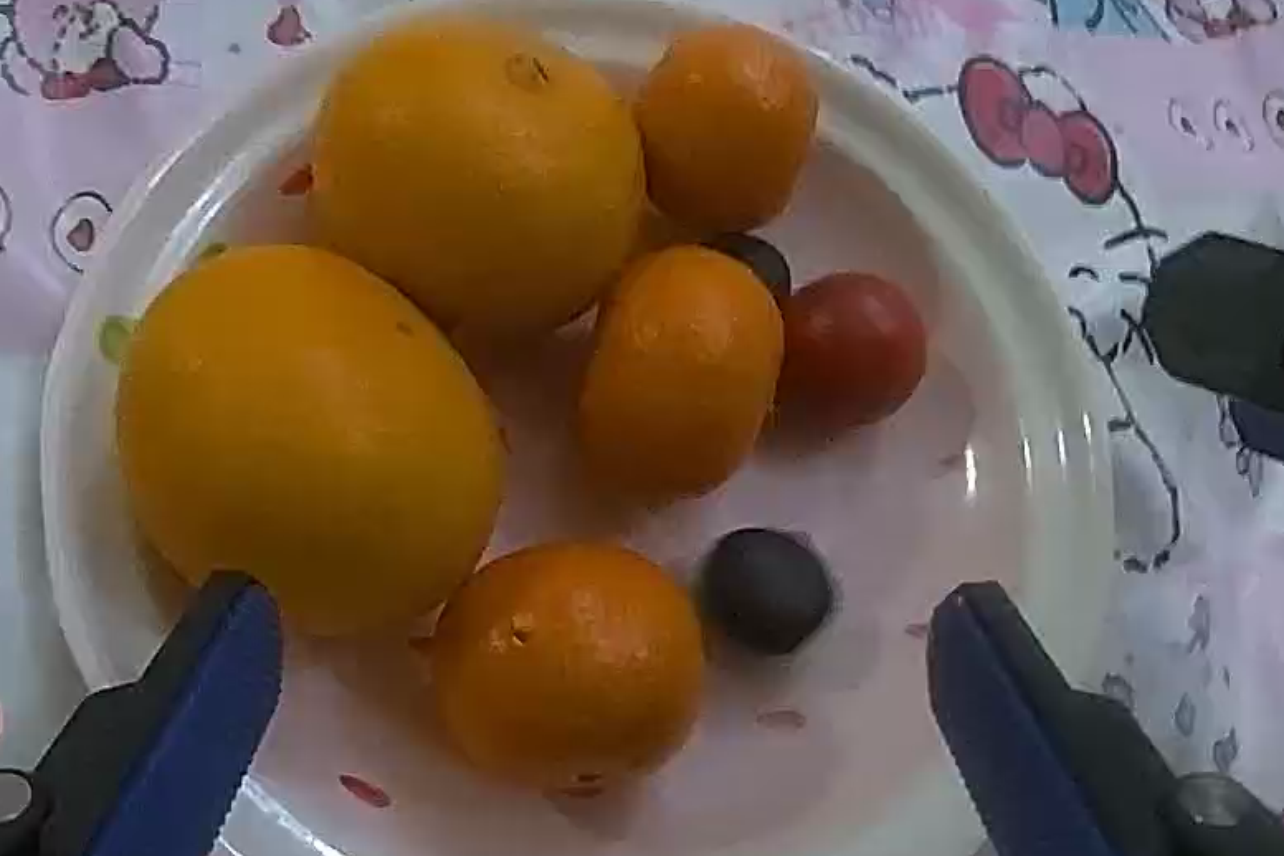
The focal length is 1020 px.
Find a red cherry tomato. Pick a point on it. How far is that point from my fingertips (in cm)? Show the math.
Where the fingertips would meet: at (599, 591), depth ≈ 13.1 cm
Red cherry tomato: at (853, 349), depth ≈ 19.1 cm
Ahead = object depth - fingertip depth = 19.1 - 13.1 = 6.0 cm
Right of the fingertips ≈ 4.8 cm
Down from the fingertips ≈ -3.0 cm
Distance = sqrt(ahead^2 + right^2 + down^2) = sqrt(6.0^2 + 4.8^2 + (-3.0)^2) = 8.2 cm
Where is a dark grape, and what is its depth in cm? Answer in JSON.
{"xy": [765, 589], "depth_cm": 17.5}
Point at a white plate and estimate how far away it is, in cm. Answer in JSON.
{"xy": [1027, 324], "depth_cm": 20.1}
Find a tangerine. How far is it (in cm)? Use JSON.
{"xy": [572, 663], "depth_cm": 14.2}
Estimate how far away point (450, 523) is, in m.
0.145
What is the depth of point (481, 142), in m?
0.163
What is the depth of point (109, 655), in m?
0.140
